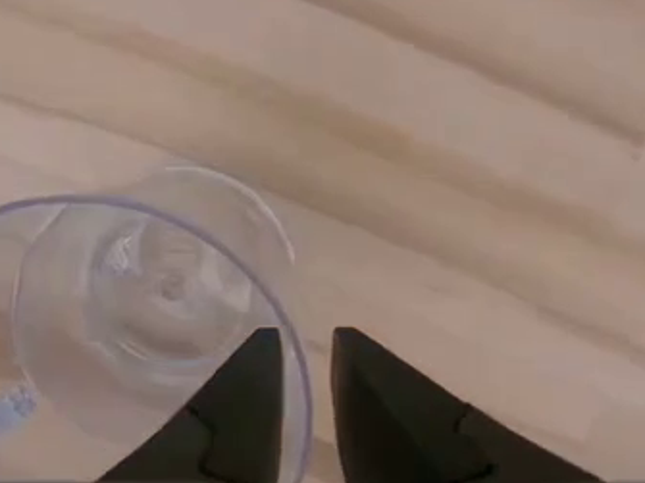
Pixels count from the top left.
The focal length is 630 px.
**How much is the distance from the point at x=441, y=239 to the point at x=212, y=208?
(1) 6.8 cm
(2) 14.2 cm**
(1)

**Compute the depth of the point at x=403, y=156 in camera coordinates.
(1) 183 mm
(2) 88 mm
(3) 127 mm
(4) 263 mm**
(1)

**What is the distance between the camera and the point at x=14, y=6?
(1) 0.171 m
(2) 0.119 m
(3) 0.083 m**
(1)

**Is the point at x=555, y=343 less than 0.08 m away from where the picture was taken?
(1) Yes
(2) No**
(2)

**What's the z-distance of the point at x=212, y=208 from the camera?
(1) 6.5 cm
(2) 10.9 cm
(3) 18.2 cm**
(3)

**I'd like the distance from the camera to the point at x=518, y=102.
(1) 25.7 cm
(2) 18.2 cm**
(2)

